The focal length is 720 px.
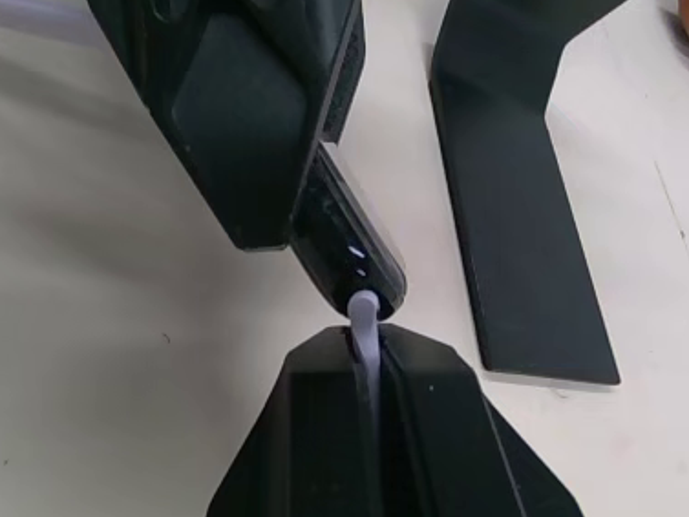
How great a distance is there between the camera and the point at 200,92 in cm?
7.5

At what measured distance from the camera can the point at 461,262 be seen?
20.0 centimetres

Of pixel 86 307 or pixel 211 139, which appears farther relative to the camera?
pixel 86 307

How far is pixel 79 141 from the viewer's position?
0.446 ft

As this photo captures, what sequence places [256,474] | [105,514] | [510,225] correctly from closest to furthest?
[256,474] < [105,514] < [510,225]

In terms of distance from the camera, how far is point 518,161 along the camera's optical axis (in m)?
0.233

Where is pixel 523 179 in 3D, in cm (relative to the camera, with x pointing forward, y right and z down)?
(23.2, 5.6, -2.5)

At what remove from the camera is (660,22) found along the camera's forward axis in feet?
1.244

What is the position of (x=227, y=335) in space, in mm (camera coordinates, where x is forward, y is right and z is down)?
(140, -23, 15)

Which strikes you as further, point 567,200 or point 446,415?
point 567,200

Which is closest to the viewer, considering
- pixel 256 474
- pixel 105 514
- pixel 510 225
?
pixel 256 474

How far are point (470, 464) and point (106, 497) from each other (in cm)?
7.1

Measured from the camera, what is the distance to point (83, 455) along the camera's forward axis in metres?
0.113

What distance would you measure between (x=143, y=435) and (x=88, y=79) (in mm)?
73

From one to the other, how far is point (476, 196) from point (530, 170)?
3.4cm

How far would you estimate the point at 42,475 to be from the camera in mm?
108

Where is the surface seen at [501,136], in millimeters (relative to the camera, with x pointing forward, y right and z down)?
(233, 50, -39)

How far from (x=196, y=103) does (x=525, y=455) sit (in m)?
0.050

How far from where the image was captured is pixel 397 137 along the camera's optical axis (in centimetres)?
20.3

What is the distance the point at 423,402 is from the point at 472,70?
177mm

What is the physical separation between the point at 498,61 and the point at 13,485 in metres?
0.191

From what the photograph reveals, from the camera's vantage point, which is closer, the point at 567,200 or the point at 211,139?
the point at 211,139

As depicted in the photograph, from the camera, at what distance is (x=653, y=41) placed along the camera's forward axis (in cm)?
36.2
